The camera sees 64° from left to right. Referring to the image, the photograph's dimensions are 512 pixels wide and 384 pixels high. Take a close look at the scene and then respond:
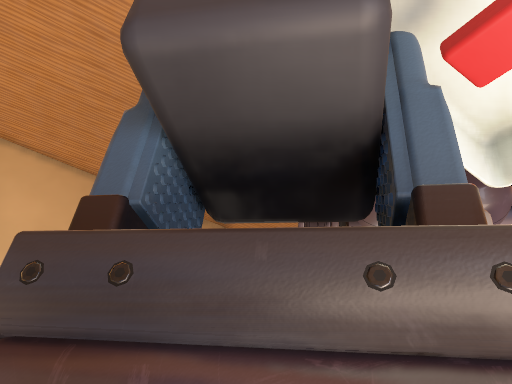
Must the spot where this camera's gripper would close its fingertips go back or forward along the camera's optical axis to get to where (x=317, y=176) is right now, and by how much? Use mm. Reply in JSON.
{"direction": "back", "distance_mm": 25}

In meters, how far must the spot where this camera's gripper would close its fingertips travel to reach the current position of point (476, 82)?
0.114

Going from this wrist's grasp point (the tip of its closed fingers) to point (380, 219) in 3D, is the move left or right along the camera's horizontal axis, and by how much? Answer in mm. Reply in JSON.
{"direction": "right", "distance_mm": 23}

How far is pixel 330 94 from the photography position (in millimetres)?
81

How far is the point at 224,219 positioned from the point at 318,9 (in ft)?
0.234

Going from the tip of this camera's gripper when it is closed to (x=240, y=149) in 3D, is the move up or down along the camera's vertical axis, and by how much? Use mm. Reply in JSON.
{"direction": "down", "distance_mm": 20}

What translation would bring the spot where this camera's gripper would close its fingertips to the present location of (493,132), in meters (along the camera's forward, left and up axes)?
(0.163, -0.161, 0.012)

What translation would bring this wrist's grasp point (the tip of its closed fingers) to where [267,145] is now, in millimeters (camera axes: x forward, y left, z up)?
(-33, 6, -20)

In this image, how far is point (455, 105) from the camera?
274 mm

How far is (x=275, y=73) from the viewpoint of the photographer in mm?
78

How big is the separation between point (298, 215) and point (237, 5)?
6.4cm

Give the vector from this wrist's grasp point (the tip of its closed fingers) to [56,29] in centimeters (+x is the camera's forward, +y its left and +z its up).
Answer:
(100.0, 56.2, 42.0)

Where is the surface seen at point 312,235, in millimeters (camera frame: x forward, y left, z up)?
(68, -9, -7)

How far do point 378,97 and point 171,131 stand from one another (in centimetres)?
4.6

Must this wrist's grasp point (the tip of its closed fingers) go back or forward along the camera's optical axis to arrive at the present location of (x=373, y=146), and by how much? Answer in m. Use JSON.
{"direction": "back", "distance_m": 0.033}

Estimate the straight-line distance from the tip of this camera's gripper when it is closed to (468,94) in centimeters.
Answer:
19.2

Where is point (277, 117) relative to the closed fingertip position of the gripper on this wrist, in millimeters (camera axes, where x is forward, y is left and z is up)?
(-40, 4, -14)

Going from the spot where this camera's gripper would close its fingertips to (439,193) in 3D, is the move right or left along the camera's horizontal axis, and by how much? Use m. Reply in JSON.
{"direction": "right", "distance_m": 0.024}

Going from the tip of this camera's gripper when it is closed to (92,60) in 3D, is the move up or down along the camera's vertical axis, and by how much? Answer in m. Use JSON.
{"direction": "up", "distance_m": 0.359}

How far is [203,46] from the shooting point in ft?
0.245
